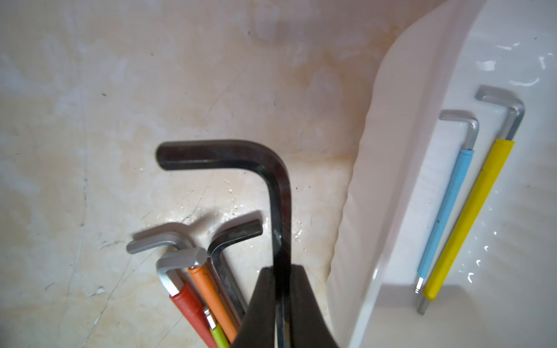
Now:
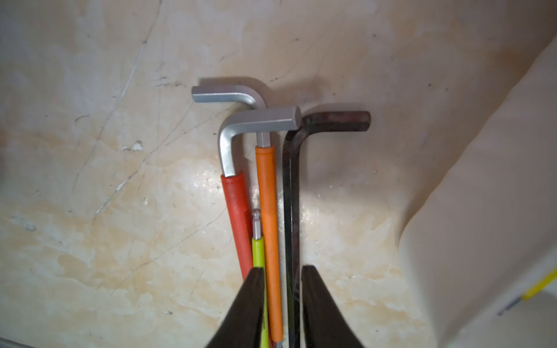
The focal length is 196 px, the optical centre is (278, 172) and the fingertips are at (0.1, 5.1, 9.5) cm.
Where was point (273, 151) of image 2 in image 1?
[203, 266]
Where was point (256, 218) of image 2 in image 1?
[208, 313]
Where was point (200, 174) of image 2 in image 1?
[155, 293]
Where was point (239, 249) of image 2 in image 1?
[204, 338]
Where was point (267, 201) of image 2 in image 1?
[211, 299]
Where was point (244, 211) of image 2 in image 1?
[196, 312]
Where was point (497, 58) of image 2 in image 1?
[333, 159]
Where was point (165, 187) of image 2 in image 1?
[132, 310]
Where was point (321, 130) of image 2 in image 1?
[229, 244]
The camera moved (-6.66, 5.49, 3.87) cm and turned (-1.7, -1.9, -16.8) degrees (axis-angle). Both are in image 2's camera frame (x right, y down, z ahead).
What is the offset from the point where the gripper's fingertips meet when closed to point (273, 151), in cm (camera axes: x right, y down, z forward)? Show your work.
Match in image 1: (203, 266)
Lens distortion: small
With the camera's turn undone = (203, 266) rotated by (1.7, 1.9, 16.8) degrees = (189, 234)
Shift in x = 189 - 273 = -84 px
Pixels from centre = 189 - 278 = -89 px
Depth = (focal length * move right - pixels from centre * move ahead) / shift = (196 * (-6.66) - (-89) * 3.87) / (-84) = (-1305.36 - (-344.43)) / (-84) = -960.93 / (-84) = 11.4 cm
Right of the camera = (x - centre x) * depth / focal length = (273 - 278) * 11.4 / 196 = -0.3 cm
Down from the camera = (y - centre y) * depth / focal length = (151 - 172) * 11.4 / 196 = -1.2 cm
From the fingertips = (right, down, depth) - fingertips = (-0.3, -1.2, 11.4) - (0.1, 5.1, 9.5) = (-0.4, -6.3, 1.9) cm
Between the fingers? no
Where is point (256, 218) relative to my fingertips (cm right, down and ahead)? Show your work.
Match in image 1: (208, 313)
Lens distortion: small
With the camera's turn undone = (208, 313) rotated by (1.7, 1.9, 16.8) degrees = (181, 278)
Shift in x = 181 - 256 = -75 px
Pixels from centre = 181 - 278 = -97 px
Depth = (focal length * move right - pixels from centre * move ahead) / shift = (196 * (-6.66) - (-97) * 3.87) / (-75) = (-1305.36 - (-375.39)) / (-75) = -929.97 / (-75) = 12.4 cm
Right of the camera = (x - centre x) * depth / focal length = (256 - 278) * 12.4 / 196 = -1.4 cm
Down from the camera = (y - centre y) * depth / focal length = (218 - 172) * 12.4 / 196 = 2.9 cm
From the fingertips = (right, down, depth) - fingertips = (-1.4, 2.9, 12.4) - (0.1, 5.1, 9.5) = (-1.5, -2.2, 2.9) cm
Between the fingers? no
